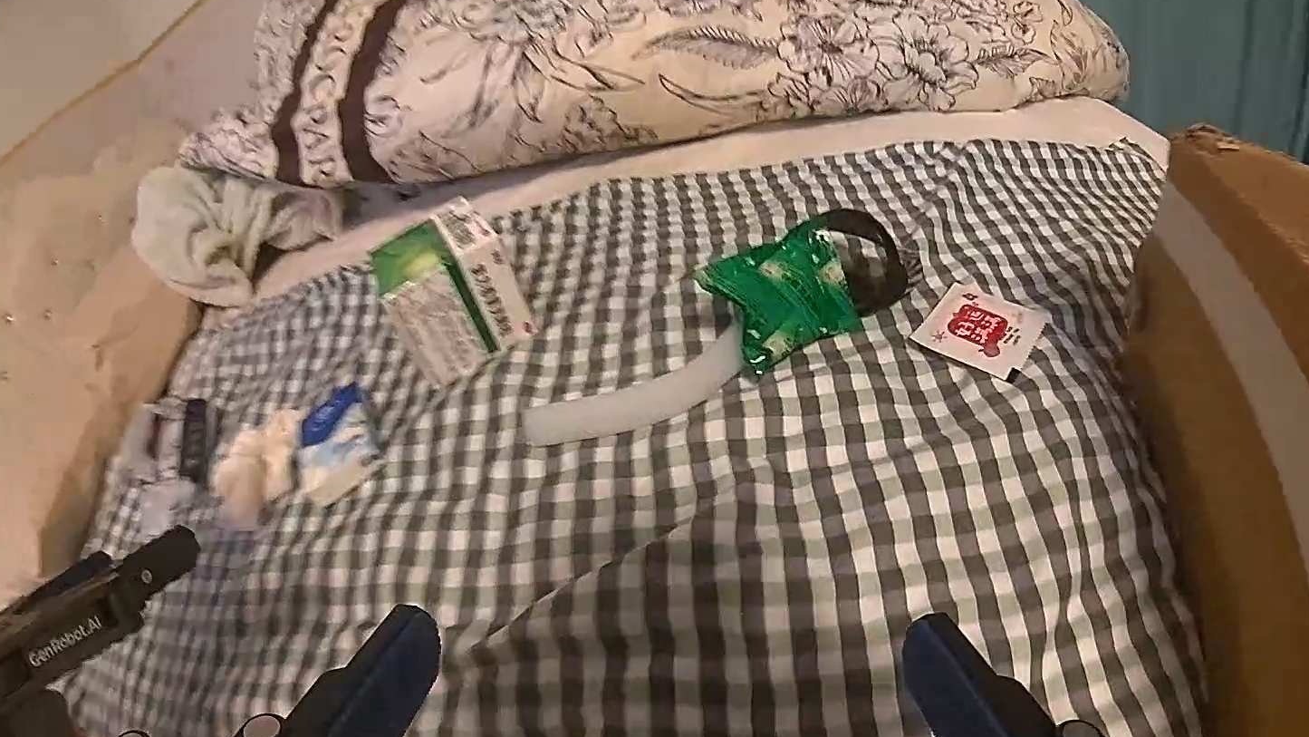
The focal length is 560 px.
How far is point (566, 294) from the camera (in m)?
0.363
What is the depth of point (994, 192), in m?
0.343
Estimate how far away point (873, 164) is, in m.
0.407
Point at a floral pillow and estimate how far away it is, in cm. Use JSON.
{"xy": [651, 28], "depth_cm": 40.1}
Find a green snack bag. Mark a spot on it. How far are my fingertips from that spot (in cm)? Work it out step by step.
Where the fingertips would meet: pixel (678, 604), depth ≈ 12.9 cm
Green snack bag: pixel (787, 286), depth ≈ 27.8 cm
Ahead = object depth - fingertip depth = 27.8 - 12.9 = 14.9 cm
Right of the fingertips ≈ 5.8 cm
Down from the fingertips ≈ -12.2 cm
Distance = √(ahead² + right² + down²) = √(14.9² + 5.8² + (-12.2)²) = 20.1 cm
